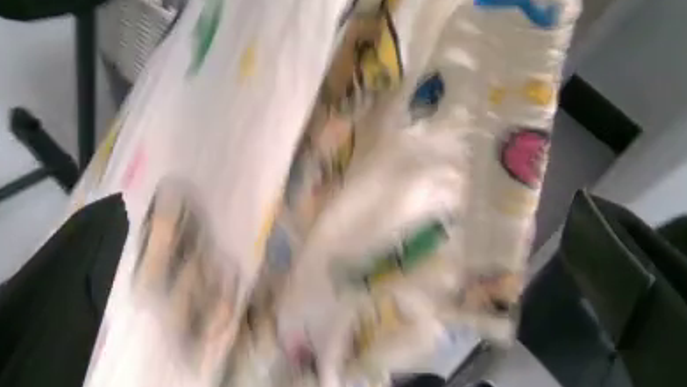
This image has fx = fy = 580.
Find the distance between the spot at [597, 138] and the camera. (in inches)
61.8 inches.

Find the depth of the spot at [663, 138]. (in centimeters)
122.0 centimeters.

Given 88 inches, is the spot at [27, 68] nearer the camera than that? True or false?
True.

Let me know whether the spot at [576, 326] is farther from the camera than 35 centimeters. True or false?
True.

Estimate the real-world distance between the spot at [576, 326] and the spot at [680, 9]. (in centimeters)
112.5 centimeters.

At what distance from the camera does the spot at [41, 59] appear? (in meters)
1.051 meters.

